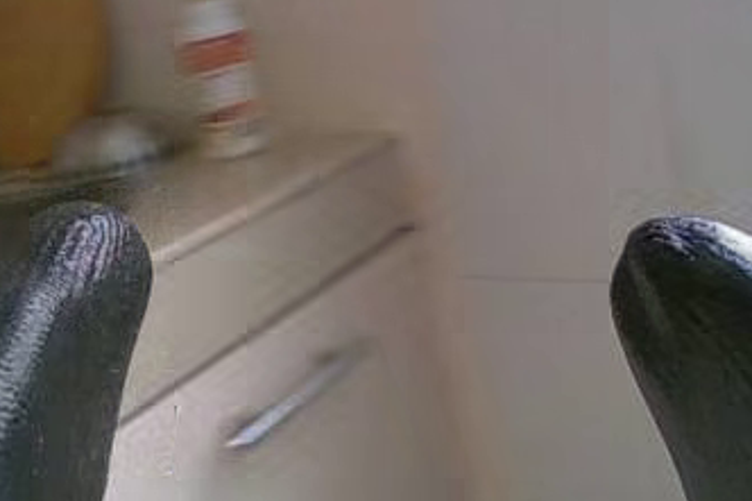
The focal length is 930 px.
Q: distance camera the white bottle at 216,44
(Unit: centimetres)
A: 76.3 centimetres.
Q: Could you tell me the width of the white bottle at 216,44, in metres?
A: 0.053 metres.
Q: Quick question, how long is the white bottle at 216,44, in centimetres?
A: 13.0 centimetres.
